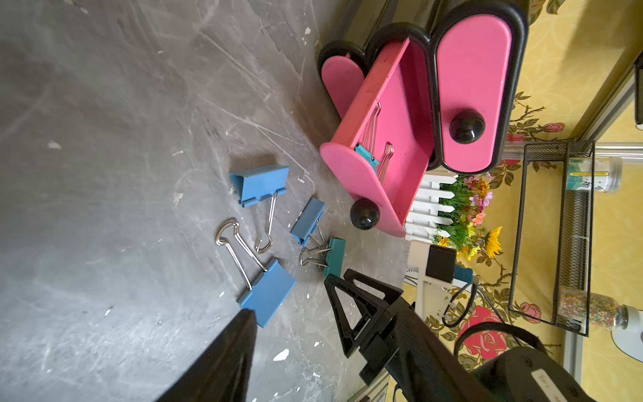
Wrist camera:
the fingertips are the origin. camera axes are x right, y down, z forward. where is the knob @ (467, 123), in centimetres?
[14.4, -11.7, 12.8]

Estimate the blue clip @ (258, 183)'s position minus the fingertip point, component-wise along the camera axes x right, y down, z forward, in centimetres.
[-5.5, -6.0, 9.4]

